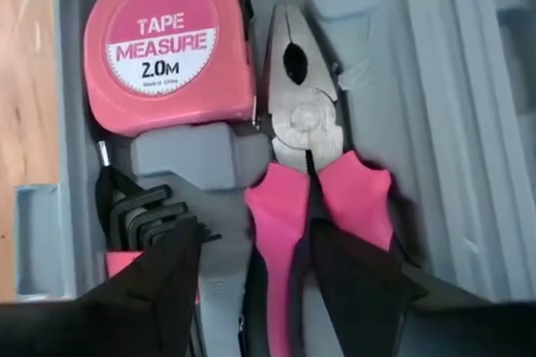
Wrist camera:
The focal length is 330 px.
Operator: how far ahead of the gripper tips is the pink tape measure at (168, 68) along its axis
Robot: I'd say 0.6 in.
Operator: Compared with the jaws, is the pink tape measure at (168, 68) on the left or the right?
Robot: Should be left.
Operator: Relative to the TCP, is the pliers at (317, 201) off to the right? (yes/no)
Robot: yes
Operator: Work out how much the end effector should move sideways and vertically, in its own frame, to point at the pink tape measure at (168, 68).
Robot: Move the gripper 1.2 in left and 2.1 in up.
